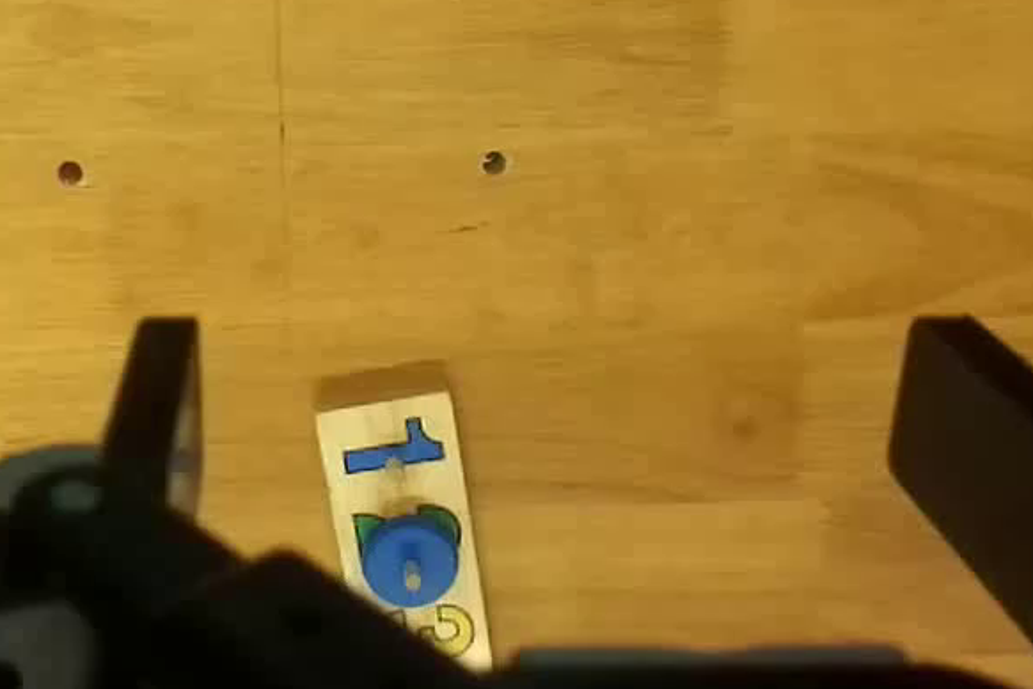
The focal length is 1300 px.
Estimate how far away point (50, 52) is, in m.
0.481
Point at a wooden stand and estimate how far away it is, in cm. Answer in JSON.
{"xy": [357, 494], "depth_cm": 52.2}
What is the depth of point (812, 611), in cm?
54.0
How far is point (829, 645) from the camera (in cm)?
54.2
